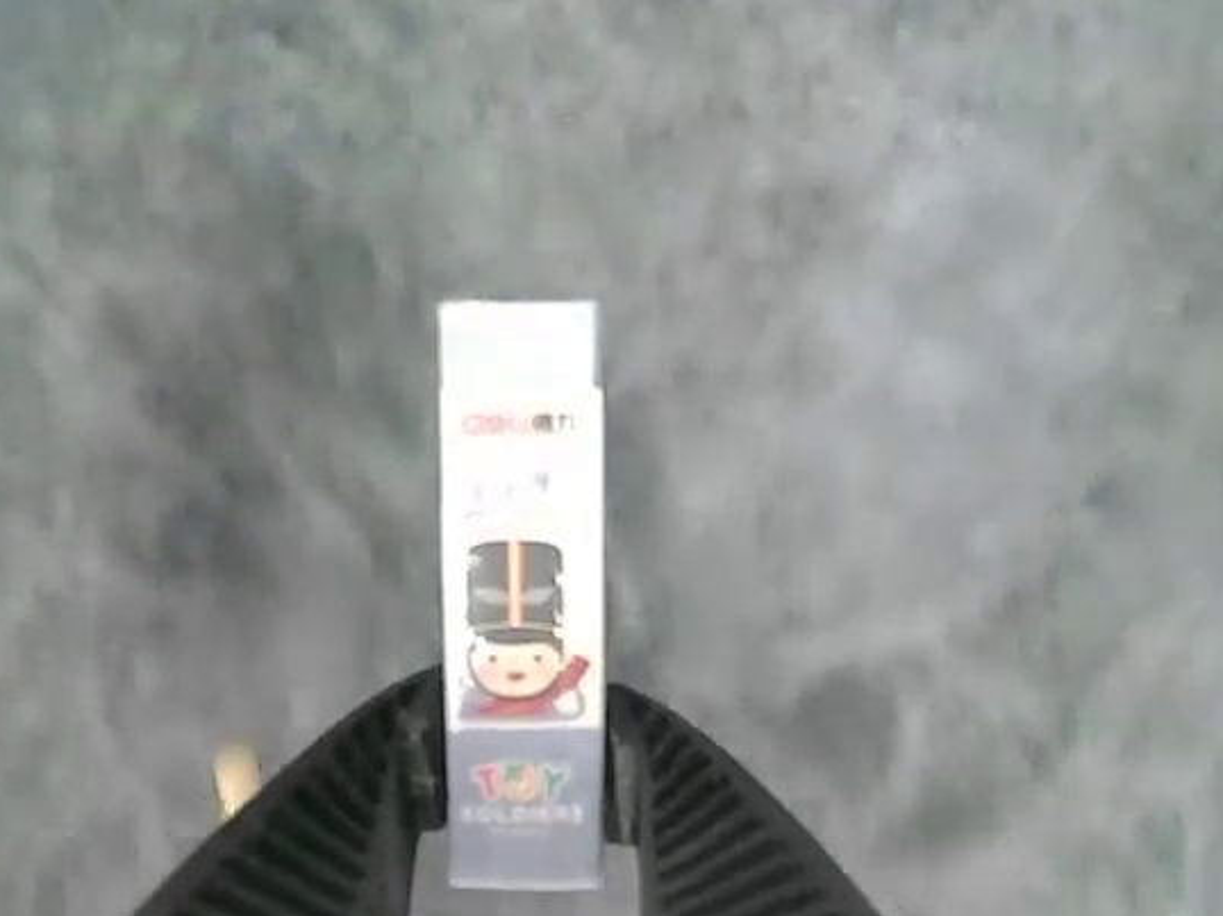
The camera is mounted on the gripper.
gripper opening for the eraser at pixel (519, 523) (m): 0.02
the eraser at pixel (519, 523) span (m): 0.07
